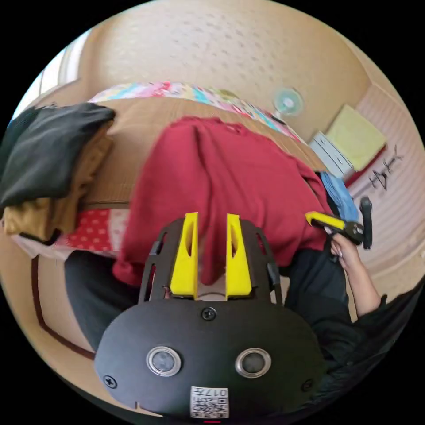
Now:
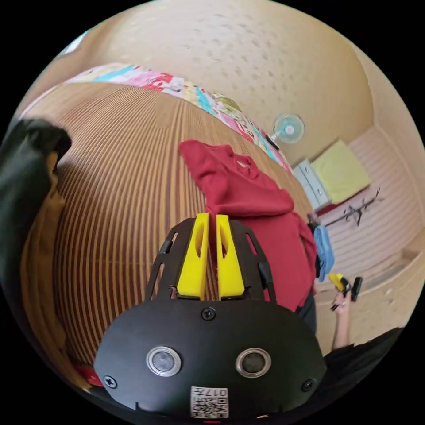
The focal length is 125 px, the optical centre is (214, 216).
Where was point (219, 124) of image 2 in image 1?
[214, 109]
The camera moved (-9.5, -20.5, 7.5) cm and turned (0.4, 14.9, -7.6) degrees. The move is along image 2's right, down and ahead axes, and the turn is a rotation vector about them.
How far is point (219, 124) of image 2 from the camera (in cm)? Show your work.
In image 1: (214, 109)
Lens distortion: too large to triangulate
Estimated depth ≈ 54.4 cm
